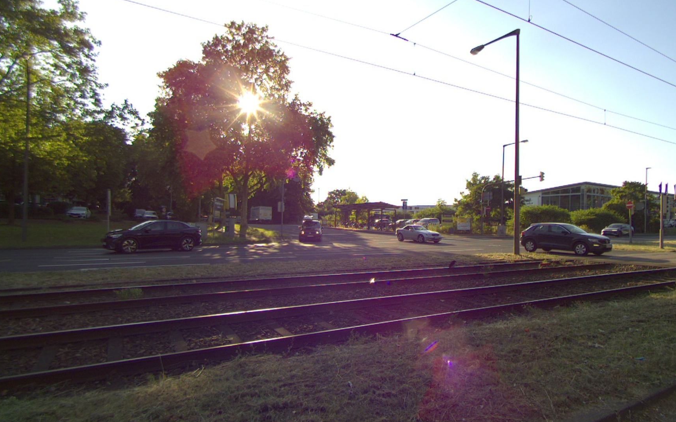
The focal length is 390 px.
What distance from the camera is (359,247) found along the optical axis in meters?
21.3

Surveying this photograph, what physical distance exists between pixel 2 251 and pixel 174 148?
2063 centimetres

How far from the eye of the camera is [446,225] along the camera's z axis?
144 ft

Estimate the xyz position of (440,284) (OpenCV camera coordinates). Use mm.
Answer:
(2412, 1672, 9103)

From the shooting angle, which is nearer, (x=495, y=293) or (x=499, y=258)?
(x=495, y=293)

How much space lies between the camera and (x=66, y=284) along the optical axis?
26.8 ft

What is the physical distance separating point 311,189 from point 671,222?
2807 inches

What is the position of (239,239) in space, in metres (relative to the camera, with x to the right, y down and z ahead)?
(-7.04, 1.94, 27.58)

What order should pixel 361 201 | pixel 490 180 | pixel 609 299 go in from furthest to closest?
pixel 361 201 → pixel 490 180 → pixel 609 299

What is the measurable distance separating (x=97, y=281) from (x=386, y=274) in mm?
7125

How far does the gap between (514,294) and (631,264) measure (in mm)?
8851

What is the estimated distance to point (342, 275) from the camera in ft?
34.9

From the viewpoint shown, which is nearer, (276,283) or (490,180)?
(276,283)

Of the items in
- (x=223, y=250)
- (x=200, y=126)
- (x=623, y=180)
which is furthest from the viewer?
(x=623, y=180)

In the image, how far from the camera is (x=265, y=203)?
251ft

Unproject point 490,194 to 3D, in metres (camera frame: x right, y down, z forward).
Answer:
(17.87, -1.90, 45.52)

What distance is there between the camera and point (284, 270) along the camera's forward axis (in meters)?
10.7

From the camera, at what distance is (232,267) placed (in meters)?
10.5

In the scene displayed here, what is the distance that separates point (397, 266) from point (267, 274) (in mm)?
4376

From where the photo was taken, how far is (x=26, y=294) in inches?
286

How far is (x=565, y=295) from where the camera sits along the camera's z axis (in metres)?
7.71

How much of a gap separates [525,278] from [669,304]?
4.35 meters
